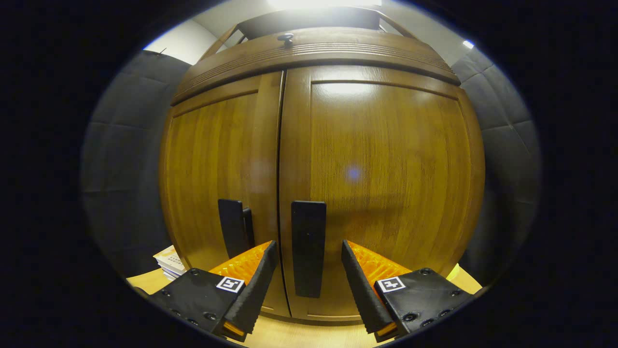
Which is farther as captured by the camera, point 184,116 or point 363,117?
point 184,116

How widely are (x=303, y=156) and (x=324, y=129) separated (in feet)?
0.121

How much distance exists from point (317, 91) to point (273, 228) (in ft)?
0.591

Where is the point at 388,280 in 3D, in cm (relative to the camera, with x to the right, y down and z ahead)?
(4.4, 6.6, 6.1)

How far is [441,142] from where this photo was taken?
4.83 inches

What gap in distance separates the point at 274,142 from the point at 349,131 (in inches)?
3.06

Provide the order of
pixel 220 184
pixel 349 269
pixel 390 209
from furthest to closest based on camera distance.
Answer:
1. pixel 220 184
2. pixel 390 209
3. pixel 349 269

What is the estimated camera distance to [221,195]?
17.3 centimetres

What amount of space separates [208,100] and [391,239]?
0.325 meters

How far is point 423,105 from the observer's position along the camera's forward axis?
12.4cm

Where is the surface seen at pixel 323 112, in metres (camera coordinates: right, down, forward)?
(0.013, -0.075, 0.147)

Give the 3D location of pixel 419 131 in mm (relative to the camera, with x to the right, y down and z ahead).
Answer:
(115, -55, 128)

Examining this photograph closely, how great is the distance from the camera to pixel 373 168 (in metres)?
0.140

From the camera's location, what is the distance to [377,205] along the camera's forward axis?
0.463ft

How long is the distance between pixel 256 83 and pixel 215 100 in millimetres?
72

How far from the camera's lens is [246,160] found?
16.5 centimetres

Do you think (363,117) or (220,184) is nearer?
(363,117)

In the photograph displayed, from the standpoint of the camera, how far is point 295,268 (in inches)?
5.27

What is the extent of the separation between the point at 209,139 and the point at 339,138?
168 millimetres

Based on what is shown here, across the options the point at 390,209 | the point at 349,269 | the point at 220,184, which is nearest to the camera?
the point at 349,269

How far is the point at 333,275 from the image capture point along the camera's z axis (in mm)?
152

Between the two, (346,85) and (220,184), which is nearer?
(346,85)

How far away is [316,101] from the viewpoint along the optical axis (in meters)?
0.148
